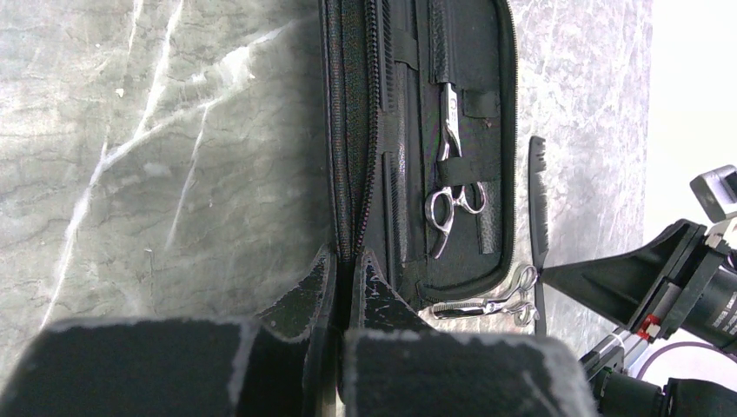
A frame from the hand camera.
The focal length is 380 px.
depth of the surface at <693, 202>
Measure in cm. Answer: 61.5 cm
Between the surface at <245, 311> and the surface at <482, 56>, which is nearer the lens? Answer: the surface at <245, 311>
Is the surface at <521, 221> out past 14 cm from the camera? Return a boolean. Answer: true
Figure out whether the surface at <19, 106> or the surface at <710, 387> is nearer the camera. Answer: the surface at <19, 106>
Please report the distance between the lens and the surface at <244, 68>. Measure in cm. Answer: 16.2 cm
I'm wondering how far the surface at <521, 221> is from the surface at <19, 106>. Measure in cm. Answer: 33.4 cm
